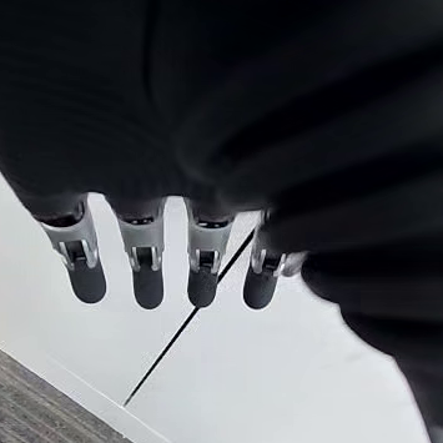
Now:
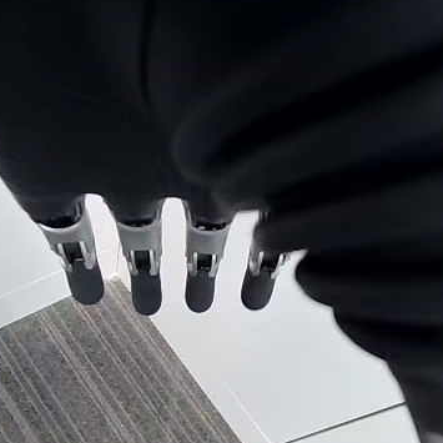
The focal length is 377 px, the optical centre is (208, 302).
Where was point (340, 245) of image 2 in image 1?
on the gripper
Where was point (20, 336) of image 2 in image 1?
out of view
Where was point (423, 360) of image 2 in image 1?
on the gripper
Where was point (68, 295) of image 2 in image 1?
out of view
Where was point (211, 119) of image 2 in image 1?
on the gripper
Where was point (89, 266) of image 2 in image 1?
on the gripper
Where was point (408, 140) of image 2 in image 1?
on the gripper
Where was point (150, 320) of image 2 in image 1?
out of view
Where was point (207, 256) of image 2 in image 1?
on the gripper
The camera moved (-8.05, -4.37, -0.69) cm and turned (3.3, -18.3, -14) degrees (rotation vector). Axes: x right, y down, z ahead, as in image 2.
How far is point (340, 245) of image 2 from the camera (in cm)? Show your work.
Same point in image 1: it moves with the camera, so can't triangulate
Depth ≈ 6.8 cm
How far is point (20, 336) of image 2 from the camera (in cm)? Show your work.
Same point in image 1: out of view, so can't triangulate
Depth ≈ 63.9 cm
